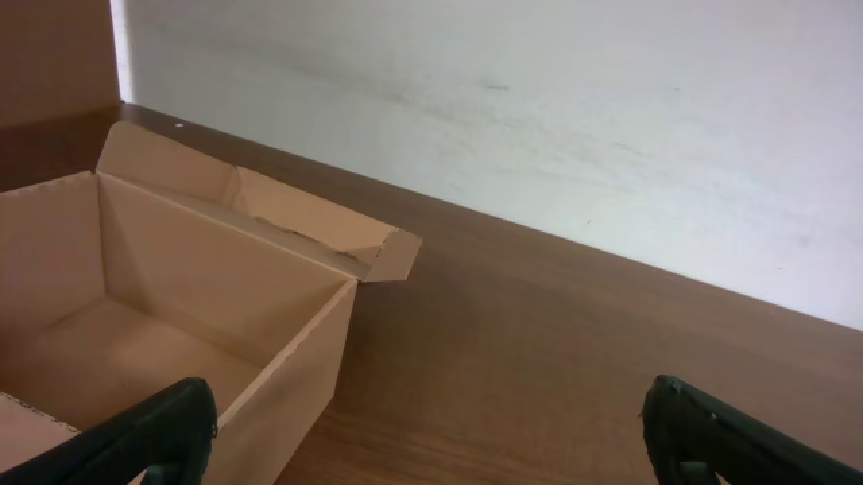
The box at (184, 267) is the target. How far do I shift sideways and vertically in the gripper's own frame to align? 0.164 meters to the left; 0.067 meters down.
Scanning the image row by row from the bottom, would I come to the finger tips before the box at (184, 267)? Yes.
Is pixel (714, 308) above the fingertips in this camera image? Yes.
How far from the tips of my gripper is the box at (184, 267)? Roughly 0.251 meters.
